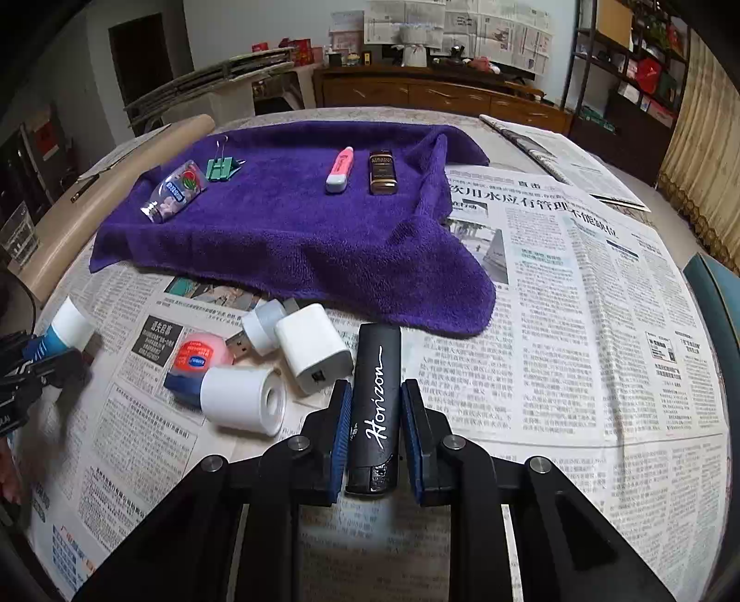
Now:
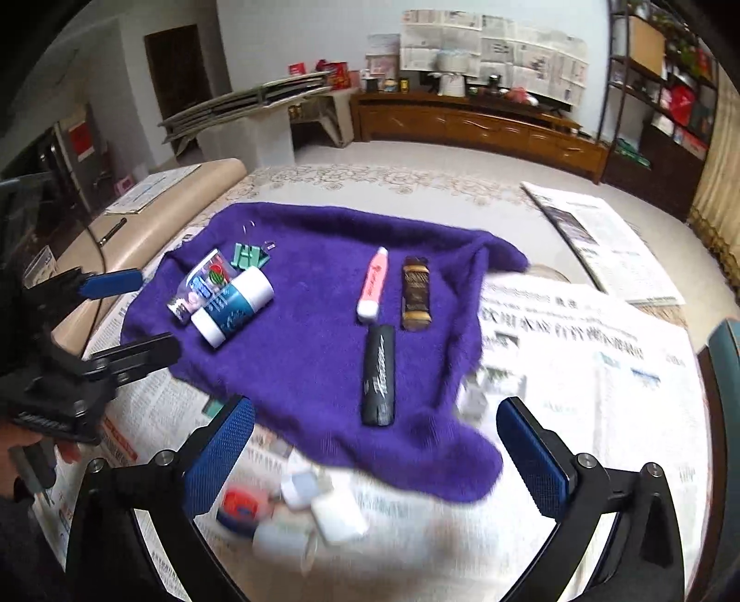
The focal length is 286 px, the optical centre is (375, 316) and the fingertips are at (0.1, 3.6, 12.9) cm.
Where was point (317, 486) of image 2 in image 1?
[284, 313]
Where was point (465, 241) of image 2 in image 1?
[425, 133]
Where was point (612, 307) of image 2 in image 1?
[576, 193]
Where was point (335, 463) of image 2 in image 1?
[306, 297]
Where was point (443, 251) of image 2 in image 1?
[405, 144]
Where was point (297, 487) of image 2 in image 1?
[261, 319]
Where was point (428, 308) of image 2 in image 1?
[395, 178]
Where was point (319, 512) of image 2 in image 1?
[284, 333]
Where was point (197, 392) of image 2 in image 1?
[163, 277]
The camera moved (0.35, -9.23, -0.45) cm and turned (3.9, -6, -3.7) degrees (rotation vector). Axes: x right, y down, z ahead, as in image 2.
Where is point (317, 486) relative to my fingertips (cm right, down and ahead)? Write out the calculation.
Same point in image 1: (284, 313)
Lens distortion: too large to triangulate
Estimated depth ≈ 14.0 cm
Right of the camera ≈ -3.3 cm
Down from the camera ≈ 9.7 cm
From the fingertips = (right, down, depth) − fingertips = (-3.3, 9.7, 14.0) − (0.1, 3.6, 12.9) = (-3.4, 6.1, 1.1) cm
Between the fingers? no
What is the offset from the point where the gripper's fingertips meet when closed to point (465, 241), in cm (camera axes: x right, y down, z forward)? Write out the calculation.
Same point in image 1: (425, 133)
Lens distortion: too large to triangulate
Estimated depth ≈ 24.8 cm
Right of the camera ≈ 8.3 cm
Down from the camera ≈ -6.9 cm
From the fingertips = (right, down, depth) − fingertips = (8.3, -6.9, 24.8) − (0.1, 3.6, 12.9) = (8.2, -10.5, 11.9) cm
Between the fingers? no
